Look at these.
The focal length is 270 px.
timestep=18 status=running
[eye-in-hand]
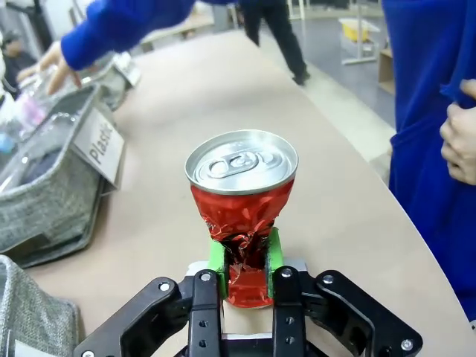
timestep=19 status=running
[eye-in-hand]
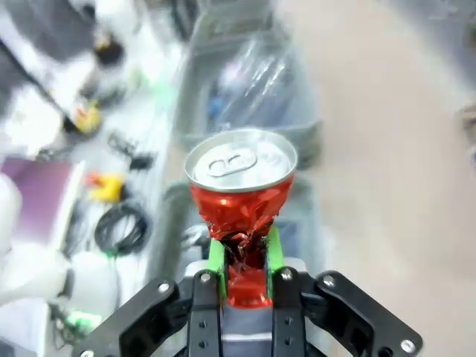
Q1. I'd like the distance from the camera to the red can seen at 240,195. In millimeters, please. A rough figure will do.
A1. roughly 108 mm

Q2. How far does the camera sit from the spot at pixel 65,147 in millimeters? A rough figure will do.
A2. roughly 832 mm

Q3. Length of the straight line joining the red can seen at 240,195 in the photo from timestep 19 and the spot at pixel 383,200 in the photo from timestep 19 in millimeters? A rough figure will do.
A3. roughly 348 mm

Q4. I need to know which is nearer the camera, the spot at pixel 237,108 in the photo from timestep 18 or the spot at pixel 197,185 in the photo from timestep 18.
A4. the spot at pixel 197,185 in the photo from timestep 18

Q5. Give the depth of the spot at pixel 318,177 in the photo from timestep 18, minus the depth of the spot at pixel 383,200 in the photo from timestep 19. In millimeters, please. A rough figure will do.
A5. -100 mm

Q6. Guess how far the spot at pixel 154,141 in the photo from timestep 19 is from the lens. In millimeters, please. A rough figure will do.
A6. roughly 758 mm

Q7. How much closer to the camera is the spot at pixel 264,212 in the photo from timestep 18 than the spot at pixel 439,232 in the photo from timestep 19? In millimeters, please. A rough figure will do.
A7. 205 mm

